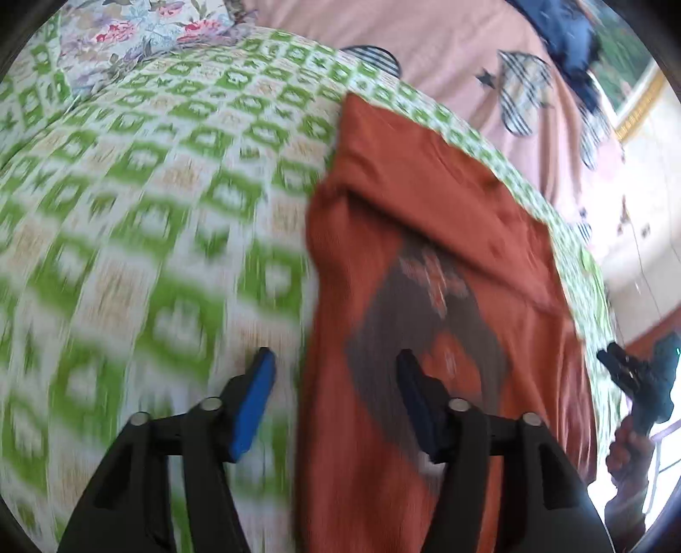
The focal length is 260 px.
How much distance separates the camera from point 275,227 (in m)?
0.162

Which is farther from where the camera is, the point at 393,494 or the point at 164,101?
the point at 164,101

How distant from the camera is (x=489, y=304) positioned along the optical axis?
22.5 centimetres

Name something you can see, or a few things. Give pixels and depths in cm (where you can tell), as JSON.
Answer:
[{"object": "floral pillow", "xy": [141, 30]}, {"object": "green-and-white checked sheet", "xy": [149, 191], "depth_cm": 12.9}, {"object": "grey patterned panel", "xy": [408, 323], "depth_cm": 16.1}, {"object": "rust-orange knit sweater", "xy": [425, 238], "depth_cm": 21.4}]

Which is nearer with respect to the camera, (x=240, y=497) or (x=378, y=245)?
(x=240, y=497)

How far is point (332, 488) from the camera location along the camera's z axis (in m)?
0.093

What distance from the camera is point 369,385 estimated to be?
12.8 cm

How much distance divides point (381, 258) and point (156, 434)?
16.0 centimetres

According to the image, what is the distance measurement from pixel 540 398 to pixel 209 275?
0.300m

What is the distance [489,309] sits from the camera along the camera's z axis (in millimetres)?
221

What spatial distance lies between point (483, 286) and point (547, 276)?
275 mm

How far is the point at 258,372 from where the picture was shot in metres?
0.096

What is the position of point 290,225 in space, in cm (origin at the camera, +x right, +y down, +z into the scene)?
(-3.0, -3.9, 16.9)

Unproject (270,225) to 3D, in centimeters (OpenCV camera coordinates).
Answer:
(-4.2, -3.8, 16.1)

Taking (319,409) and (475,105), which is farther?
(475,105)

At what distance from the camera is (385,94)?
355 millimetres

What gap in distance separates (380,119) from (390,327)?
270 millimetres

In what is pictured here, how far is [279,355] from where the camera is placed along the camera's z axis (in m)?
0.125
